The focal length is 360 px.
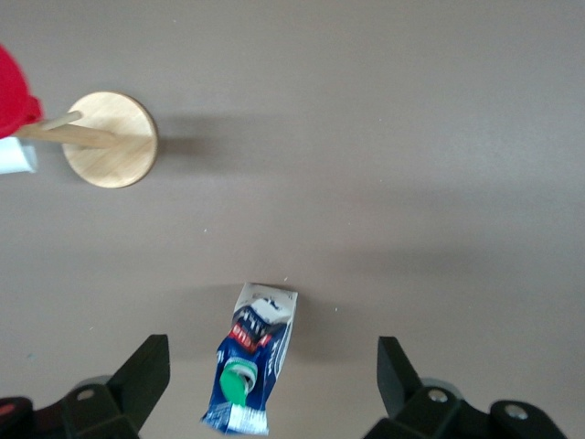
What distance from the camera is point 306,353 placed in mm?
513

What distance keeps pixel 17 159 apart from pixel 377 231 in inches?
16.30

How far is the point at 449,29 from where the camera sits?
0.443m

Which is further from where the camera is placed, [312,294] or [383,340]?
[312,294]

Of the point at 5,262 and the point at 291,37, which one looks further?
the point at 5,262

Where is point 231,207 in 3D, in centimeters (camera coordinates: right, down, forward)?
(-8.7, -2.2, 48.4)

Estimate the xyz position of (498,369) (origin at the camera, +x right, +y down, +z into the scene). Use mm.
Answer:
(294, 210, 507)

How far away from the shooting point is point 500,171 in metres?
0.466

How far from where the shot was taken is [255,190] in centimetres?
48.0

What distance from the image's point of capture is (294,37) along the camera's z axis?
0.450 meters

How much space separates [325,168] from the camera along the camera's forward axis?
473 mm

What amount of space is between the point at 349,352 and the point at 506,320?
226 mm

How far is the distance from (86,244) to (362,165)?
401 millimetres

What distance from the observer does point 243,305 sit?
0.398m

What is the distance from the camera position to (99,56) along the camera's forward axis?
18.11 inches

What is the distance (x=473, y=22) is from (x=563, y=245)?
1.044 ft

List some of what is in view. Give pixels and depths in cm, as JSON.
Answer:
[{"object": "carton", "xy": [251, 358], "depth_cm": 32.1}]
